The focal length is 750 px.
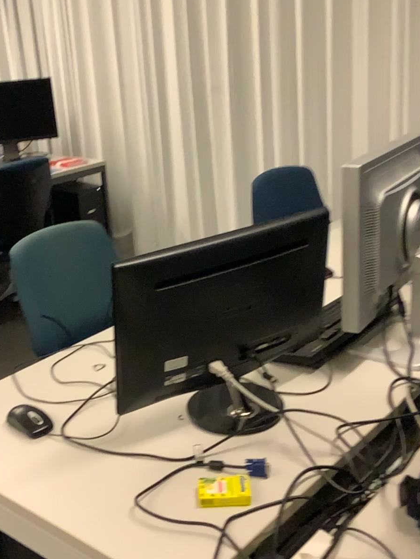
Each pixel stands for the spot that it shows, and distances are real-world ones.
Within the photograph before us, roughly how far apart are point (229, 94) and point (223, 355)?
2.75 meters

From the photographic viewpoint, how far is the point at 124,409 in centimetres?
142

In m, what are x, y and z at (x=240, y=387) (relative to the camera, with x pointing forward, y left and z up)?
(1.55, -0.06, -0.22)

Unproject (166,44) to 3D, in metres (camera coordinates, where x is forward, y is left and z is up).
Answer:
(4.15, 0.24, 1.32)

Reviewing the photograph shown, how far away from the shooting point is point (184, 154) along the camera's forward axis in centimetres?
432

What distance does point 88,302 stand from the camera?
89.4 inches

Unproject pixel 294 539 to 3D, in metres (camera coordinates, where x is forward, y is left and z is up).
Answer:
(1.26, -0.14, -0.42)

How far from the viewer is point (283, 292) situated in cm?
151

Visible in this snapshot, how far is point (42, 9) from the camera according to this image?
471cm

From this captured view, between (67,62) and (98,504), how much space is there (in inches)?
154

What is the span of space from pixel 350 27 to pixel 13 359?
7.17 ft

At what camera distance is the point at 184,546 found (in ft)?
3.84

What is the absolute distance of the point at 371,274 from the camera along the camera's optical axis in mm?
1670

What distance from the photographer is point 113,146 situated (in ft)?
15.3

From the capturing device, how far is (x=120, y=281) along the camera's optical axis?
4.25ft
